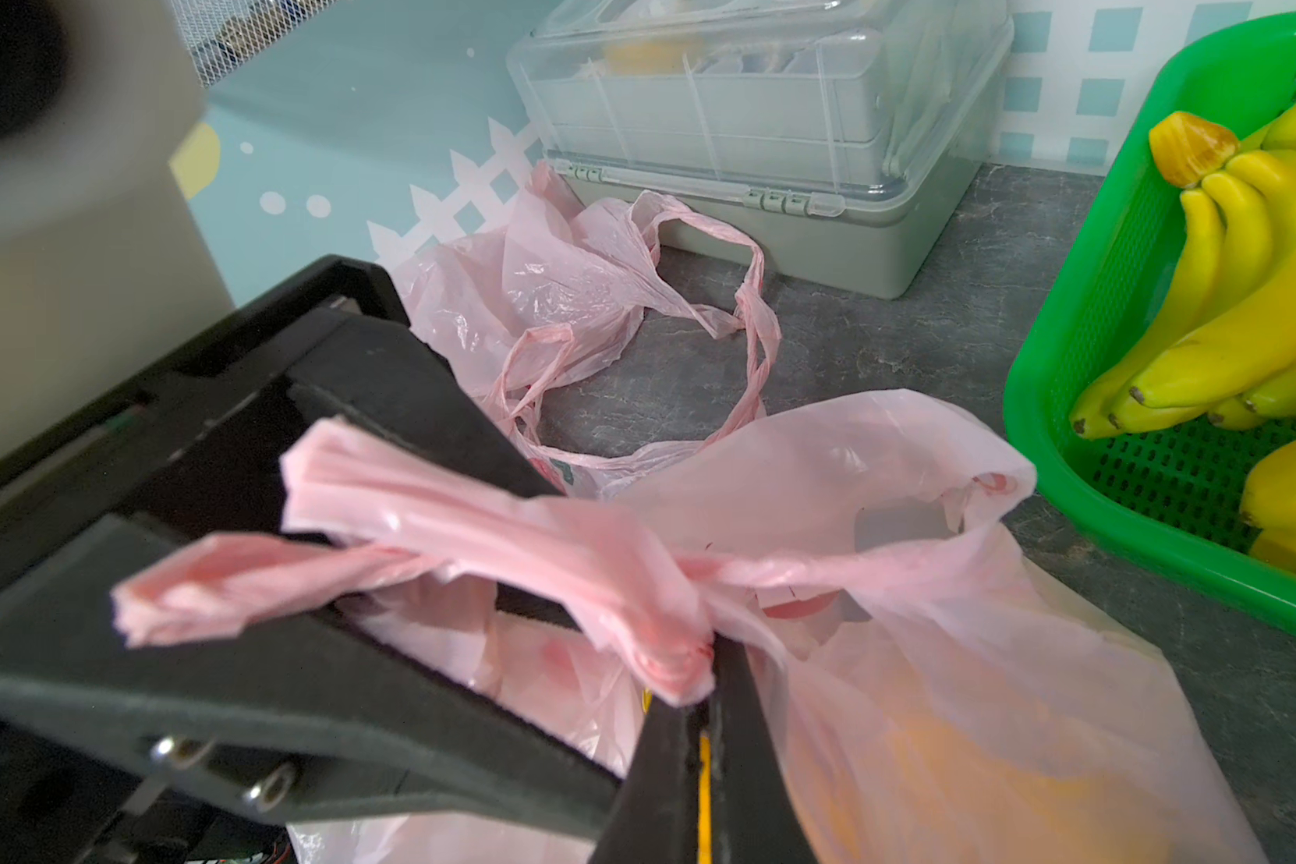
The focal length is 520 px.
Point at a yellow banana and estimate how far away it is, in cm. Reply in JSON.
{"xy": [1194, 277], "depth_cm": 32.3}
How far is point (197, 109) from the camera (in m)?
0.07
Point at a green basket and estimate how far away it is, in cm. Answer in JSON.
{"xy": [1147, 492], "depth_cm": 30.3}
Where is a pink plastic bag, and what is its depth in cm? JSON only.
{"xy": [529, 300], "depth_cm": 54.8}
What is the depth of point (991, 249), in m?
0.45
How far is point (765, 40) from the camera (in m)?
0.34
